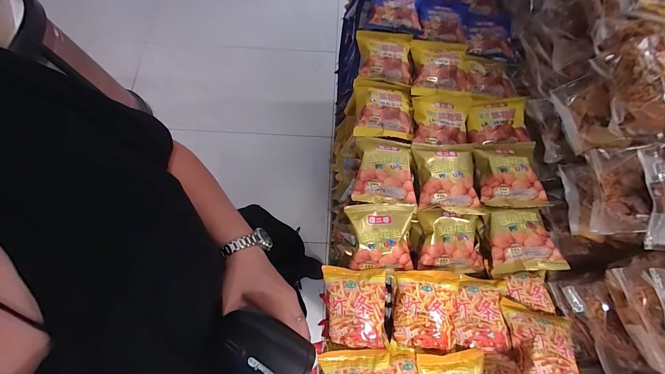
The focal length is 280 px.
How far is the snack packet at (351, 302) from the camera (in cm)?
32.2
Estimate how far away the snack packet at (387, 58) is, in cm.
41.0
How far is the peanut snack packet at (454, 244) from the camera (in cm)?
36.4
